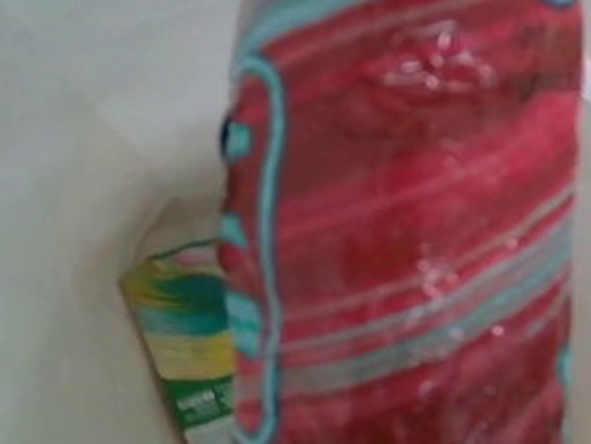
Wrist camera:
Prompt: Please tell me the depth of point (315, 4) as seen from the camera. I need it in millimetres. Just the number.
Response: 65

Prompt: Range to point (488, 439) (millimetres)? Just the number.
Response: 59

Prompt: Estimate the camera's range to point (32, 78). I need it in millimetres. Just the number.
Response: 198

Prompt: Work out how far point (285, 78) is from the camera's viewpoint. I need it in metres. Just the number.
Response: 0.066

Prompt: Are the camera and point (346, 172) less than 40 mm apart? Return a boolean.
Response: False

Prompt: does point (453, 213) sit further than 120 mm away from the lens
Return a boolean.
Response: False

